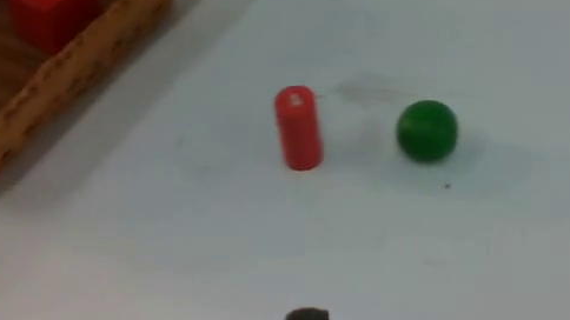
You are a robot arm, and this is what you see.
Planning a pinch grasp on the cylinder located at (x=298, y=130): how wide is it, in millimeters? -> About 28 millimeters across.
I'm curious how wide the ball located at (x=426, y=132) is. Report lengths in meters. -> It's about 0.044 meters across.
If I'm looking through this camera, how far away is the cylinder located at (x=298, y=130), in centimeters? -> Estimated at 48.7 centimeters.
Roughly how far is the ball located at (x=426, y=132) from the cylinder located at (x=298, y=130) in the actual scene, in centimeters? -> Somewhere around 8.9 centimeters.
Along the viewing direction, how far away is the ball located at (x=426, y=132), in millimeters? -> Depth: 497 millimeters.
